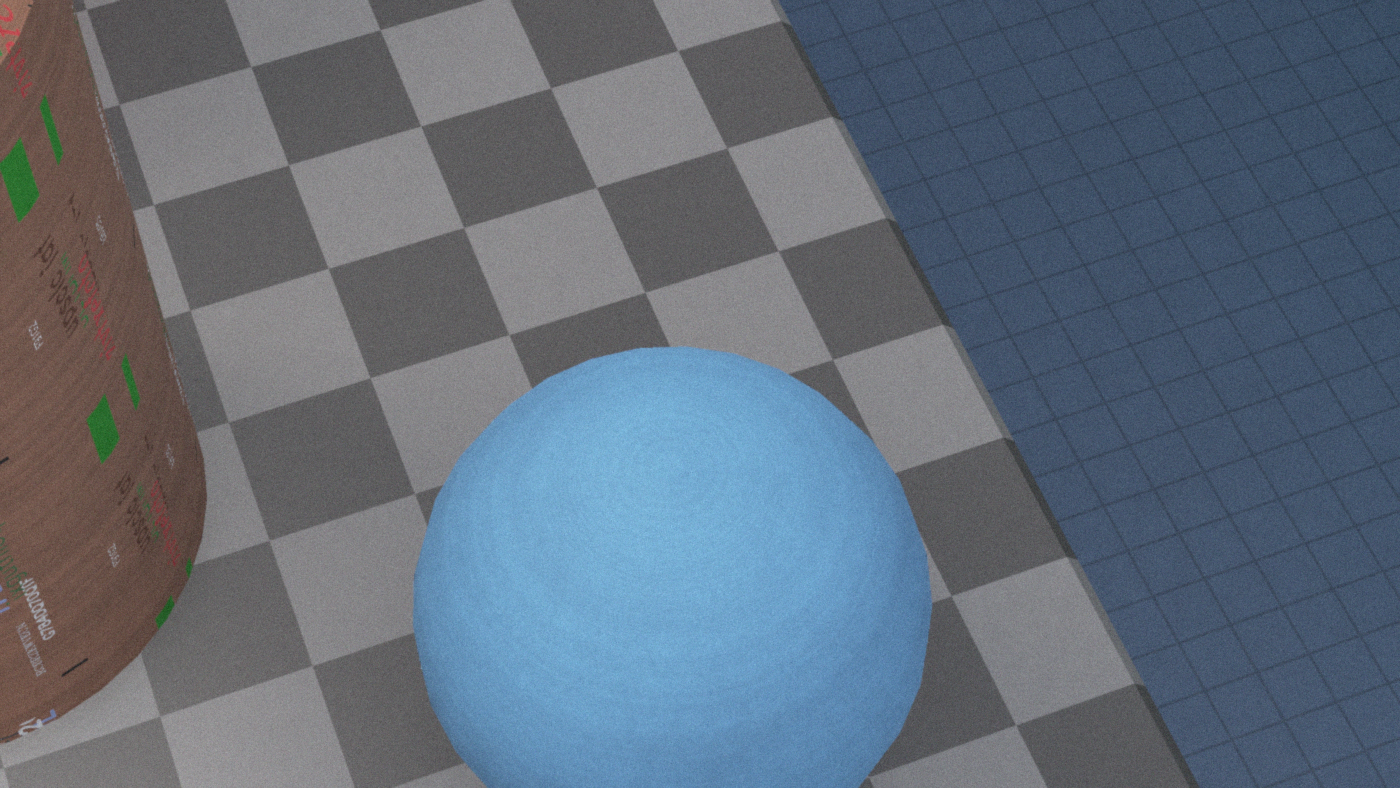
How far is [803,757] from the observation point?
0.33 meters

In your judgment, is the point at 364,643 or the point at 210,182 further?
the point at 210,182

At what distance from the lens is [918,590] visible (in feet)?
1.13

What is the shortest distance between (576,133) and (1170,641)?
2.407 feet

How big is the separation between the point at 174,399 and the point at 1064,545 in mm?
129

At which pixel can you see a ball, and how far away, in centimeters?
(672,584), 32.3 centimeters

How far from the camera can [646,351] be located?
351 millimetres

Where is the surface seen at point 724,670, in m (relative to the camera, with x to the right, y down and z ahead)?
(0.003, 0.032, 0.323)

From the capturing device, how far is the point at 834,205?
43.5 cm

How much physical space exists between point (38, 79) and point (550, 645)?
0.288 feet

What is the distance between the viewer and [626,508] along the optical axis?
326 mm

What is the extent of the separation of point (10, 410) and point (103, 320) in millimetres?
18

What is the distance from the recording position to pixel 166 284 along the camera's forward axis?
42.7 cm

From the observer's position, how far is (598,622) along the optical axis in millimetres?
324

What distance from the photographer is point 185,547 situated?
0.39 m

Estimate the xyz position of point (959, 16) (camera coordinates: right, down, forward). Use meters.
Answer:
(0.125, -0.182, 1.324)

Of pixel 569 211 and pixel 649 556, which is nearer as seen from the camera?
pixel 649 556

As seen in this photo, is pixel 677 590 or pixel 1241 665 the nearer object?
pixel 677 590
